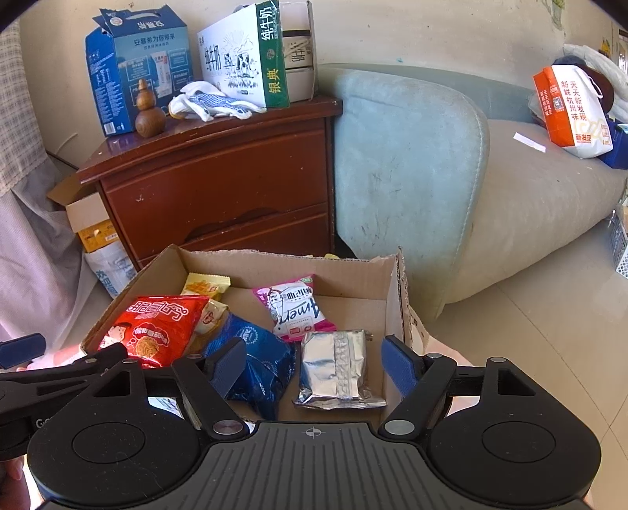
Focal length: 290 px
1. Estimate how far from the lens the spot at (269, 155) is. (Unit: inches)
19in
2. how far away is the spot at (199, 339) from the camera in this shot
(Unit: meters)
0.27m
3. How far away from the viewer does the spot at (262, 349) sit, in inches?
9in
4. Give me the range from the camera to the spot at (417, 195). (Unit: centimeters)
37cm
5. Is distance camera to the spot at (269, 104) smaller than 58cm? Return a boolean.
true
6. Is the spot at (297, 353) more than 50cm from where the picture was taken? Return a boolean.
false
